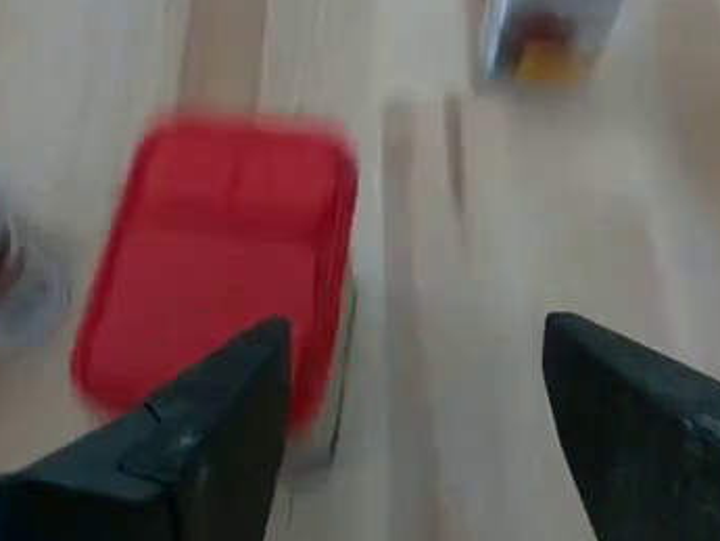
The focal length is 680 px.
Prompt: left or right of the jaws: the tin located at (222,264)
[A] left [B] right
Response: [A]

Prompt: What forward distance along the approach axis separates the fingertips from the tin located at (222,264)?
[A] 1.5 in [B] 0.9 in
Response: [B]

